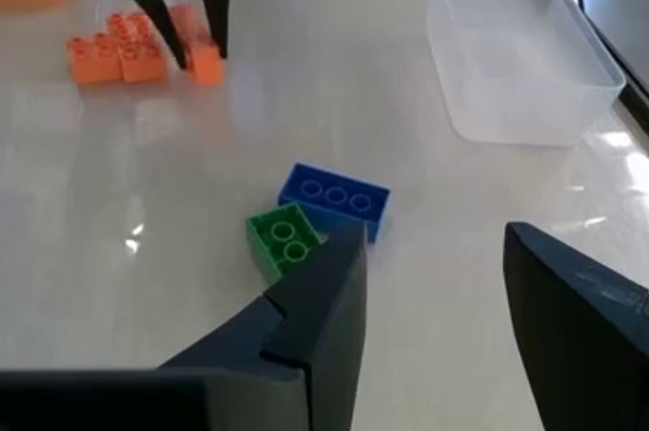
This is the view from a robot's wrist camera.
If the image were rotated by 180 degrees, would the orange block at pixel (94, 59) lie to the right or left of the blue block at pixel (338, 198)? right
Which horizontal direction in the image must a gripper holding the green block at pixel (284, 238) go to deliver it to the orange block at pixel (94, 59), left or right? left
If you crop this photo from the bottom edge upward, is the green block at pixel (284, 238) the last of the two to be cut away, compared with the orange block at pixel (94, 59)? no
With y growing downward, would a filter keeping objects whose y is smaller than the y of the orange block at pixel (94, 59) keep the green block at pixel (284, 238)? no
